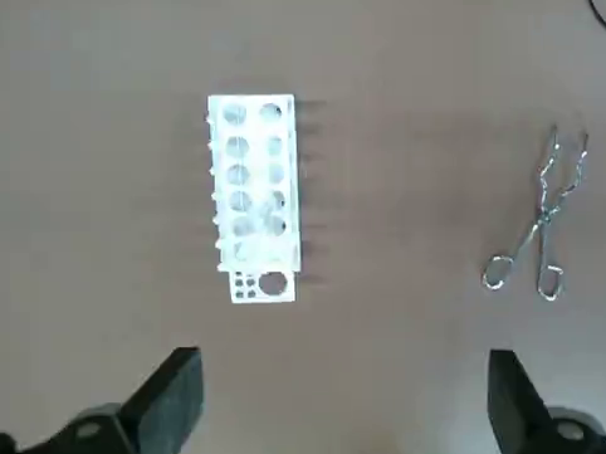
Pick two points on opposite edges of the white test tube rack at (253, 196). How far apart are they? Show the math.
Actual size ≈ 22.3 cm
Edge pixels: (250, 94), (259, 301)
Size in the image = √((259 - 250)² + (301 - 94)²) = 207 px
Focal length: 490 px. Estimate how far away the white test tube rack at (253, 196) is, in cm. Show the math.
Depth = focal length · actual size / size in the image = 490 · 22.3 / 207 = 52.8 cm
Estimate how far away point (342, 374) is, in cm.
67.3
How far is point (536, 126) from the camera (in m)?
0.614
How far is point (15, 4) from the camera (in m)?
0.535
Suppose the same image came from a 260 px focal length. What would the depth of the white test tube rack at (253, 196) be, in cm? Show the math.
Depth = focal length · actual size / size in the image = 260 · 22.3 / 207 = 28.0 cm
